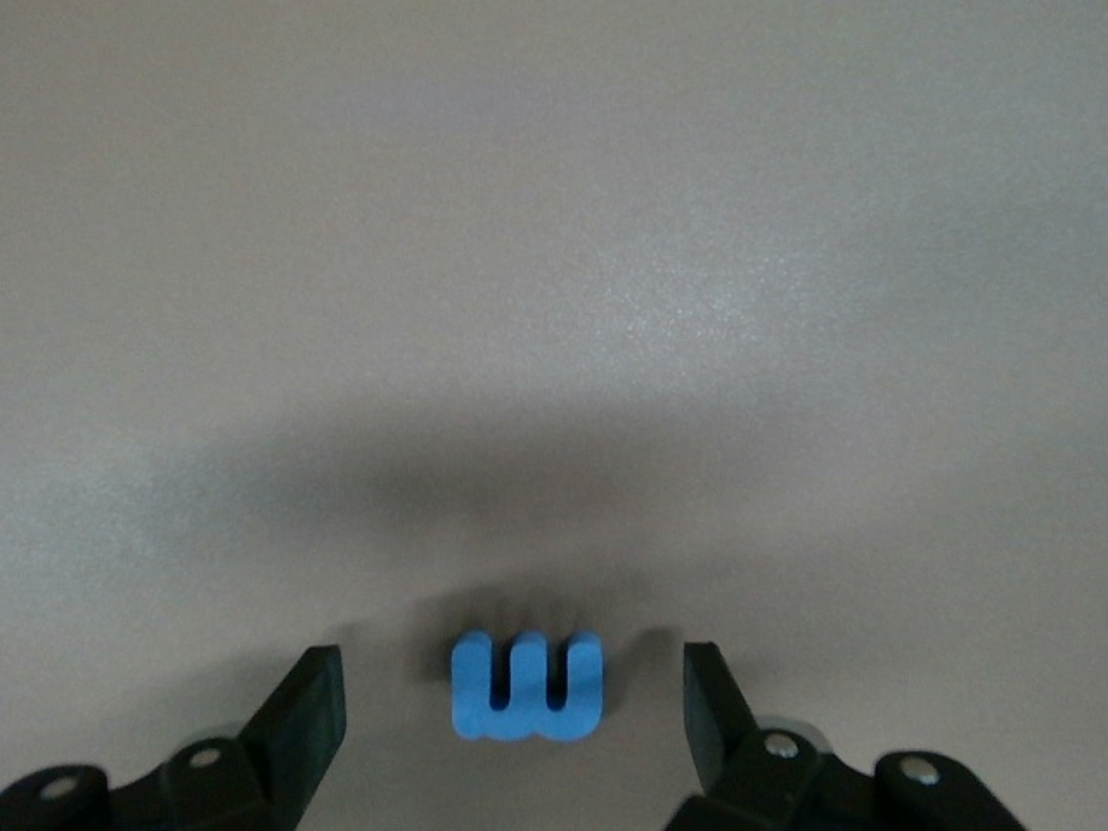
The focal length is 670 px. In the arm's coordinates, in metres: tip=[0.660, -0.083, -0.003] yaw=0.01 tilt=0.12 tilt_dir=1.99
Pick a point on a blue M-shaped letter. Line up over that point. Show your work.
Blue M-shaped letter: pixel (532, 708)
Going straight down, the gripper lands at: (513, 662)
Error right in the image ~ 0.005 m
Error up in the image ~ -0.010 m
Image right, in the arm's axes = (cos(yaw), sin(yaw)) = (cos(0.01), sin(0.01)) = (1.000, 0.010)
Image up, in the arm's axes = (-sin(yaw), cos(yaw)) = (-0.010, 1.000)
Move = error right * image right + error up * image up = 0.005 * (1.000, 0.010) + (-0.010) * (-0.010, 1.000) = (0.005, -0.010) m
Goal = tip + move = (0.660, -0.083) + (0.005, -0.010) = (0.665, -0.093) m
Distance to move = sqrt(0.005**2 + (-0.010)**2) = 0.011 m
Lined up before the move (within 0.02 m)? 0.011 < 0.02, so yes
